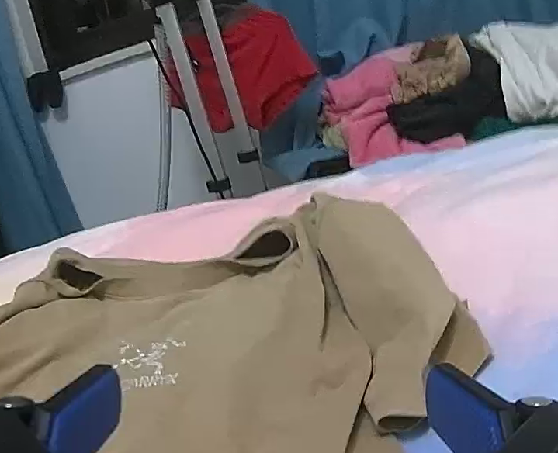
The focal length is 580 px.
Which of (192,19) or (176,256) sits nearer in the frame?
(176,256)

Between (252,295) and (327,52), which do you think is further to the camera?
(327,52)

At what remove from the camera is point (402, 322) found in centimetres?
33.0

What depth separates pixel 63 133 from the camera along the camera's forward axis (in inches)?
69.47

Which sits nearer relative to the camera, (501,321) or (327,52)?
(501,321)

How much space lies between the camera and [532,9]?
1.47 m

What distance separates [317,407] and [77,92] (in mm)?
1639

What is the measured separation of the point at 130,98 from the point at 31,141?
13.55 inches

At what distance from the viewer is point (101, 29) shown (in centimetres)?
172.9

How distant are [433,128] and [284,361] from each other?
951 millimetres

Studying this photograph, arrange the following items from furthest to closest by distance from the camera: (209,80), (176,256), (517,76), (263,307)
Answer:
(209,80) > (517,76) > (176,256) > (263,307)

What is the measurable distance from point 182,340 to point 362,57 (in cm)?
122.6

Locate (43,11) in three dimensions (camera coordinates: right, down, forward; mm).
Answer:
(-788, -725, 1727)

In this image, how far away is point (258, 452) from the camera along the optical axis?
29.8 centimetres

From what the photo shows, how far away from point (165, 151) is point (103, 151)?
22.4 cm

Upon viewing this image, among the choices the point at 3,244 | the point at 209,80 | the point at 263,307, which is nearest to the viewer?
the point at 263,307

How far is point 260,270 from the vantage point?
482mm

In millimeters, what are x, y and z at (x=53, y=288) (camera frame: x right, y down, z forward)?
(-221, 61, 534)

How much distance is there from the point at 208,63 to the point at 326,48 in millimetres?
363

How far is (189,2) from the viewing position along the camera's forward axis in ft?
3.90

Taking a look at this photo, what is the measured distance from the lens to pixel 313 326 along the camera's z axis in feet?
1.25

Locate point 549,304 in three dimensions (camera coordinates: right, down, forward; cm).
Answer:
(17.7, 5.0, 34.7)

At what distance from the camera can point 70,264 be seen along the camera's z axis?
1.744ft
